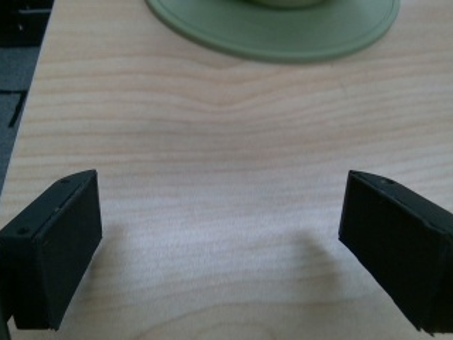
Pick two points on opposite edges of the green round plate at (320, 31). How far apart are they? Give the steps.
Actual size ≈ 11.3 cm
Edge pixels: (177, 31), (385, 31)
Size in the image = 385 - 177 = 208 px
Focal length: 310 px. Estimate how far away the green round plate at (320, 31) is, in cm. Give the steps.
Distance = focal length × actual size / size in the image = 310 × 11.3 / 208 = 16.8 cm
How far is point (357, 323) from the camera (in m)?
0.095
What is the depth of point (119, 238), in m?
0.108
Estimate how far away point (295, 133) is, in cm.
13.2
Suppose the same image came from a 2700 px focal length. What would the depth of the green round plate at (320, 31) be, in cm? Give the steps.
Distance = focal length × actual size / size in the image = 2700 × 11.3 / 208 = 146.7 cm
